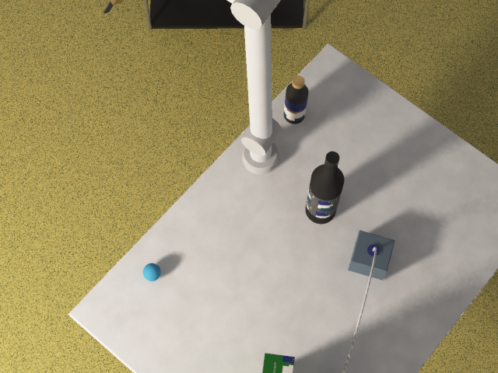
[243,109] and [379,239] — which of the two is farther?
[243,109]

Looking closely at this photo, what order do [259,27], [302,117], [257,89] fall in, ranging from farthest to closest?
[302,117], [257,89], [259,27]

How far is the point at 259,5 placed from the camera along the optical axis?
1.66 m

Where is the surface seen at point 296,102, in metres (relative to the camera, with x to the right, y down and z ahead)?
(0.117, -0.207, 2.226)

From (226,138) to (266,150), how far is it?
91.8cm

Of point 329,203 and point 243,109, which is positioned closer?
point 329,203

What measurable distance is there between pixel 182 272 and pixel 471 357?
107.5cm

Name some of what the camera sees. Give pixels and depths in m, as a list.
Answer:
- ball (152, 272): 2.125 m

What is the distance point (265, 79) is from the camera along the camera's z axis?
1900 mm

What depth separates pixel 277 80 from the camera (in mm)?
3145

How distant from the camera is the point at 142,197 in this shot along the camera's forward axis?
2962mm

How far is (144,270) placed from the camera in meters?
2.13

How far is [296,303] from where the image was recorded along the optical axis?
84.35 inches

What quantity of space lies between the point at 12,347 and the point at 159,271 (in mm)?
855

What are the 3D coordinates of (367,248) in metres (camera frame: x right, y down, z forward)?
(0.277, 0.145, 2.124)

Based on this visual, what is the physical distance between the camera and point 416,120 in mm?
2342

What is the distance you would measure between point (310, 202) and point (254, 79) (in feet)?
1.26

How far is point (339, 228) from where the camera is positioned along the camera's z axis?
2.22m
